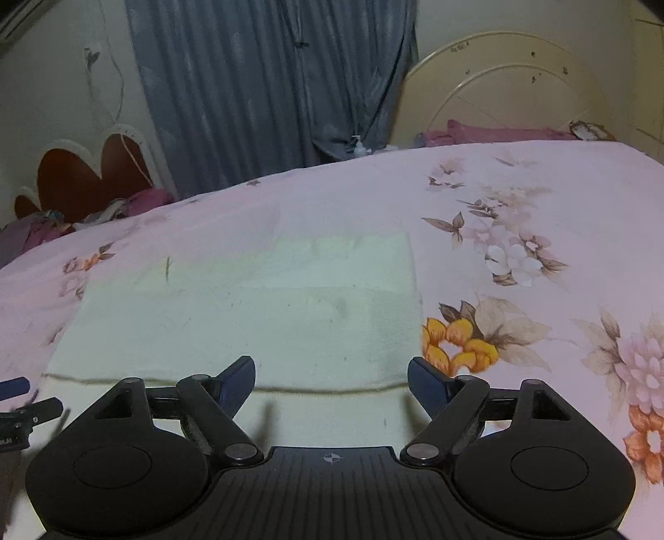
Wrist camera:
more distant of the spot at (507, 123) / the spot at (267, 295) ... The spot at (507, 123)
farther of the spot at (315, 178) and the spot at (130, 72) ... The spot at (130, 72)
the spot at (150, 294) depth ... 298 mm
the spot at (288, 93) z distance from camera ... 1222 mm
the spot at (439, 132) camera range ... 1366 mm
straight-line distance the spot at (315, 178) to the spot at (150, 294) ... 286 mm
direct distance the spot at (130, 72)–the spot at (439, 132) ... 1668 mm
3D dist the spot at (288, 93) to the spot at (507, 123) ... 1171 mm
